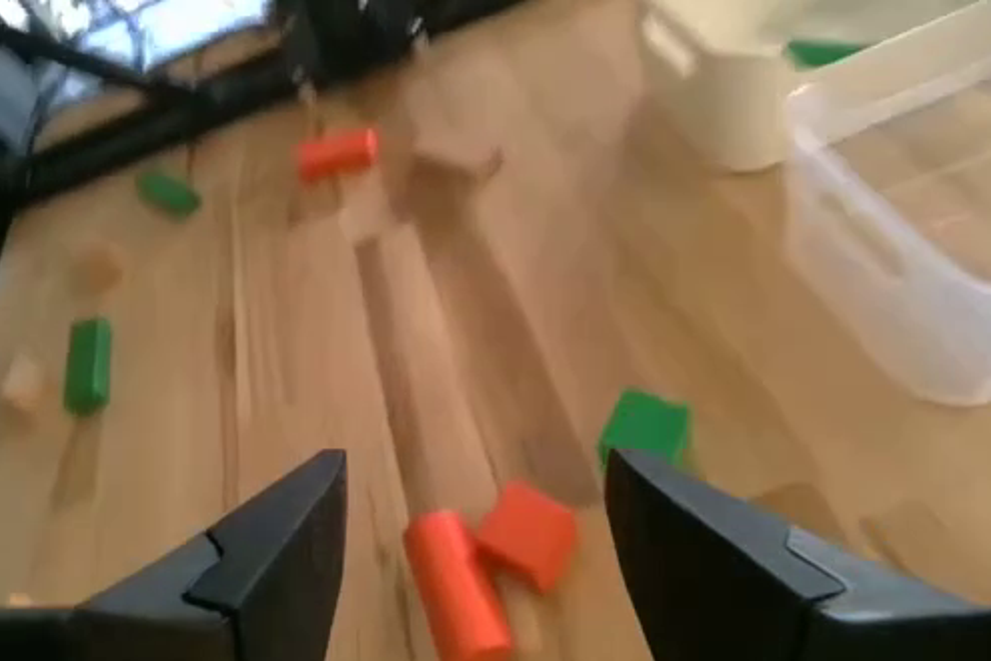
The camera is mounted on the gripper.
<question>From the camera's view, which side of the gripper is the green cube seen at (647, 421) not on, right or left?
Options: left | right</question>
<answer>left</answer>
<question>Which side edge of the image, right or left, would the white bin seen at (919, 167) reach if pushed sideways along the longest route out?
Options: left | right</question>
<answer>left</answer>
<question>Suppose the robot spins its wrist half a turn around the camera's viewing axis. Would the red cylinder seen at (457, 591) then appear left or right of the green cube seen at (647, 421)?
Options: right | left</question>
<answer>right</answer>
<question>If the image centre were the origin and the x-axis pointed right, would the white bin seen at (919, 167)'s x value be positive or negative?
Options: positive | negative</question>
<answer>positive</answer>
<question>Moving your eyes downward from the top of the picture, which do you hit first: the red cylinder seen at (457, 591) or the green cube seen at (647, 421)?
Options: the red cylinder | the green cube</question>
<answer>the green cube</answer>
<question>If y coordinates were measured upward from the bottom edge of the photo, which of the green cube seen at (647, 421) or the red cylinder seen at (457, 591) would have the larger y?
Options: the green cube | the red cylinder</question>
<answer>the green cube</answer>
